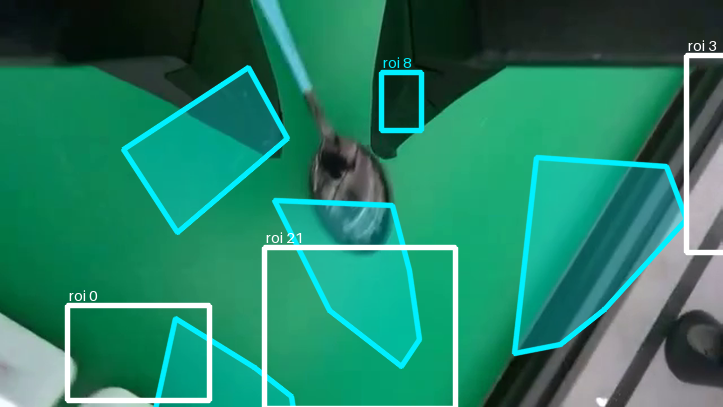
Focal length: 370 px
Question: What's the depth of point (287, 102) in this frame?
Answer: 16.0 cm

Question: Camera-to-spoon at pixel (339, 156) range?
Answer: 15.7 cm

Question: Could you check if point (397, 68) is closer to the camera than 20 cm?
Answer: Yes

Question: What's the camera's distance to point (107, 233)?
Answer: 14.9 cm

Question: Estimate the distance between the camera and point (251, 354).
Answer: 16.3 cm

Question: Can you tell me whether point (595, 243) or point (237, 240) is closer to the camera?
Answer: Point (237, 240)

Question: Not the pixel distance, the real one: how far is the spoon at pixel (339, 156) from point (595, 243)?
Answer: 13.9 cm

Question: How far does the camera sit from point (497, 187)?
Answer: 18.0 cm

